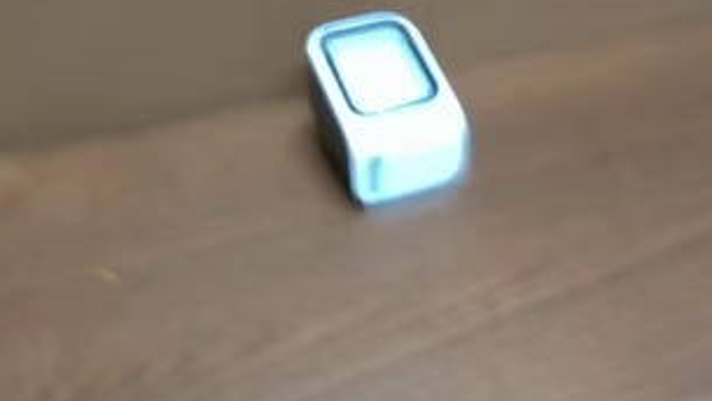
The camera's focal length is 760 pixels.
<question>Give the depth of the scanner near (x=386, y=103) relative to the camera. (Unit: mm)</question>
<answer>554 millimetres</answer>
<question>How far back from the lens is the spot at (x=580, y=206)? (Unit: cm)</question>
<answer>58 centimetres</answer>
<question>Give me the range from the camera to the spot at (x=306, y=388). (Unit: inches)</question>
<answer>18 inches</answer>
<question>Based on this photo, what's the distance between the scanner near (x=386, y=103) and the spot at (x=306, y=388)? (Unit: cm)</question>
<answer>22 centimetres</answer>
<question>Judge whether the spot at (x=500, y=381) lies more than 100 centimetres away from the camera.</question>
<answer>no</answer>
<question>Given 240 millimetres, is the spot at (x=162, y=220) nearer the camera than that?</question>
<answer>no</answer>
